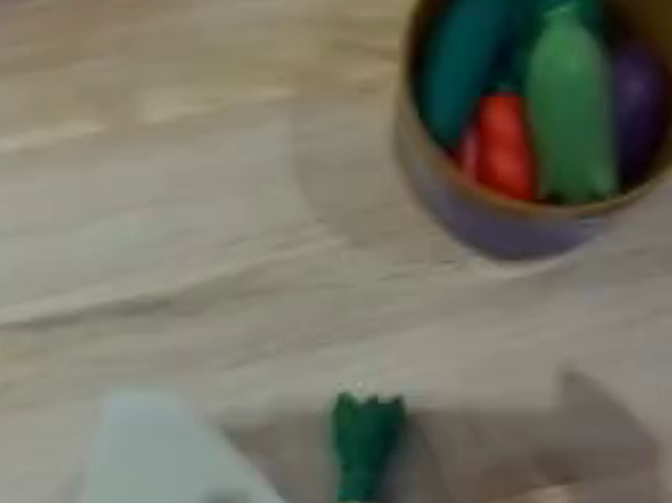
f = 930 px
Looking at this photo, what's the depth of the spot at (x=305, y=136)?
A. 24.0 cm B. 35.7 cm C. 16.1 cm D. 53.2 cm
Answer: D.
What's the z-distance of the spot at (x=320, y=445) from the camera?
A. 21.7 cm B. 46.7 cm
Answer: B.
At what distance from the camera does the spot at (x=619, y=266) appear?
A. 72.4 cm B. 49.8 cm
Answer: B.
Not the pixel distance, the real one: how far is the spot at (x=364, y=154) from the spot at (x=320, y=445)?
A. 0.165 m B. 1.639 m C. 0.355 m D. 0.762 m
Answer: A.
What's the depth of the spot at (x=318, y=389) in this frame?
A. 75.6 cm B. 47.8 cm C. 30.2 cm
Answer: B.
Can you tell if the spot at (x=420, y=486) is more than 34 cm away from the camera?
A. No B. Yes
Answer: B.
